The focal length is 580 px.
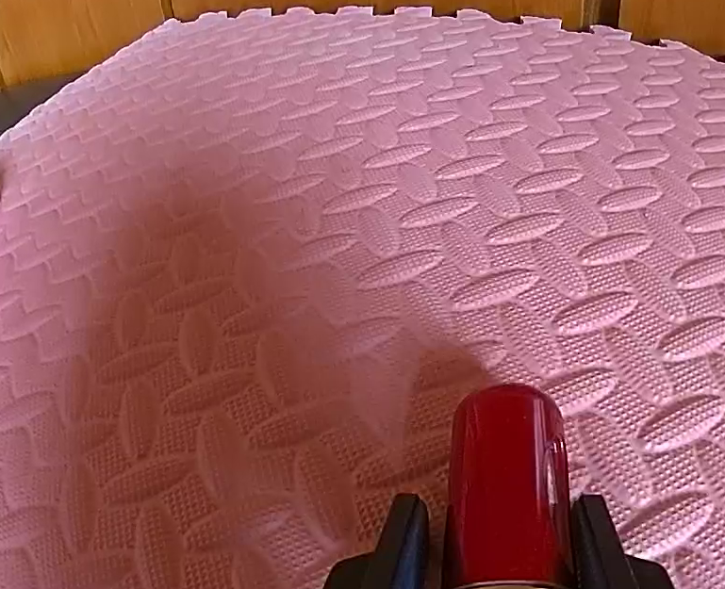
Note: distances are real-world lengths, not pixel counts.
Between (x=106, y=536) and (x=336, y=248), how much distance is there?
0.12m

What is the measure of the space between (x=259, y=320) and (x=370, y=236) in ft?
0.16

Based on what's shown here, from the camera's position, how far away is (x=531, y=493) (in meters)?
0.10

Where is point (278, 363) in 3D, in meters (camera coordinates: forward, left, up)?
(0.168, 0.025, -0.019)

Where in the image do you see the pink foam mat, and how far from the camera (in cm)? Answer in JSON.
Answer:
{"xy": [603, 229], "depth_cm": 18.9}

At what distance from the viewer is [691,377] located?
5.54 inches

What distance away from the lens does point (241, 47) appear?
0.37m

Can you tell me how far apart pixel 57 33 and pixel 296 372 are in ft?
2.07

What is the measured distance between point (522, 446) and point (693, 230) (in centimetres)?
12.6

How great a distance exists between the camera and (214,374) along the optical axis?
0.17 metres

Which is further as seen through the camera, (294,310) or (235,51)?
(235,51)

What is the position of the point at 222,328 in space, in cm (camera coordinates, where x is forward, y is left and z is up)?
(18.2, 4.5, -1.0)

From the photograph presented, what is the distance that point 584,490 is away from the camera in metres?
0.12

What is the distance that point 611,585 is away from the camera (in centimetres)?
7.8

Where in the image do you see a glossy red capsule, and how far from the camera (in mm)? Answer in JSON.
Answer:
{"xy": [506, 548], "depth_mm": 95}

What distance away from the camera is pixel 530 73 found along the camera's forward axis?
0.940ft

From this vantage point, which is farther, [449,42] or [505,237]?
[449,42]

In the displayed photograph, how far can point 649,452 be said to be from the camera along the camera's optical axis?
0.13 m

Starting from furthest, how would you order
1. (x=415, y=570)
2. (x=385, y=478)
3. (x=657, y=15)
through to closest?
(x=657, y=15) → (x=385, y=478) → (x=415, y=570)
